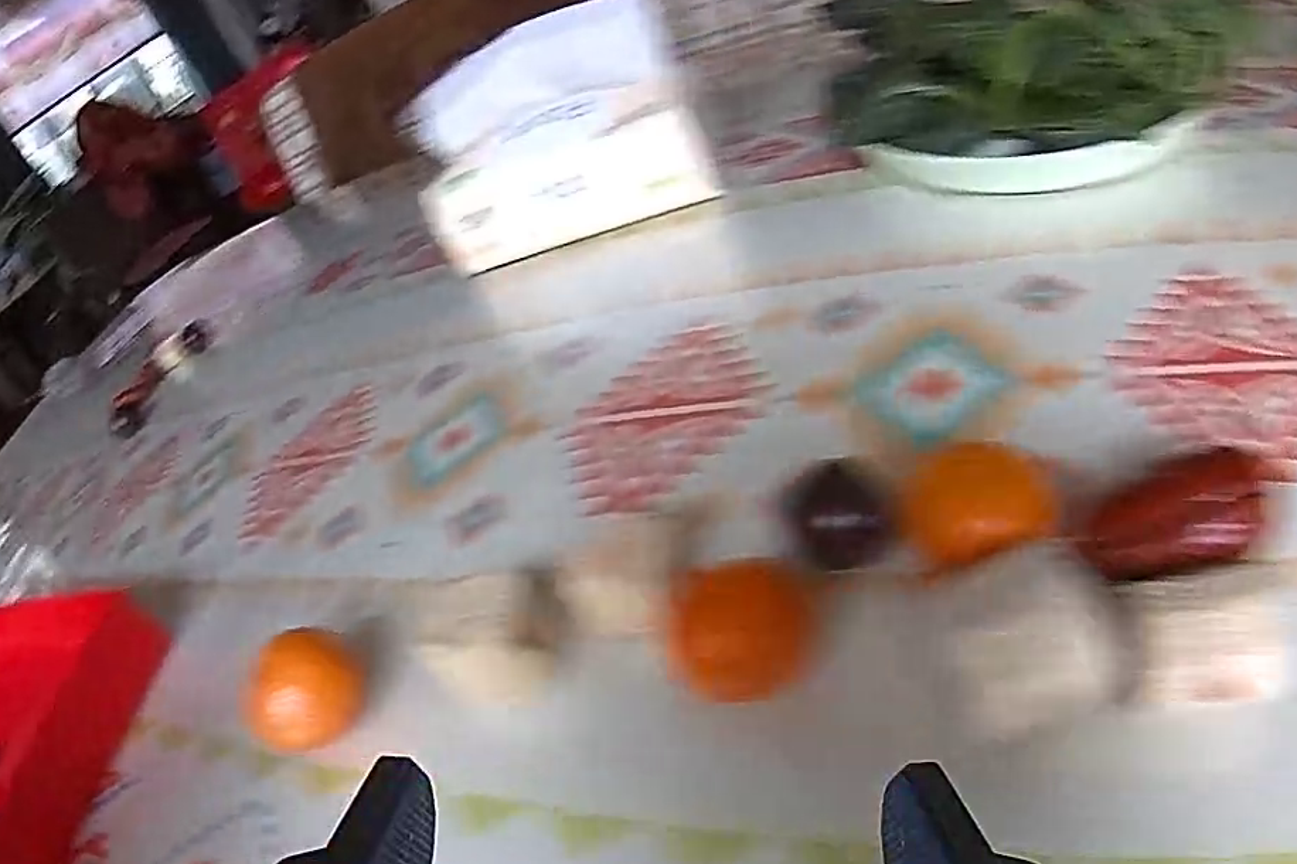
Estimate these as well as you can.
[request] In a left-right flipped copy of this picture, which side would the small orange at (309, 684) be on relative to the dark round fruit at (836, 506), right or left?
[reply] right
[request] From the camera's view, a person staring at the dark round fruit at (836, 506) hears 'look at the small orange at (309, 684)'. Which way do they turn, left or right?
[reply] left
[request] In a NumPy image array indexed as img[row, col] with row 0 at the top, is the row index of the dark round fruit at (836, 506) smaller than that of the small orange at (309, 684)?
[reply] yes
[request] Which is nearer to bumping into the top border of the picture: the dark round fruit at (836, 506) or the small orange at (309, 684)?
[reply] the dark round fruit
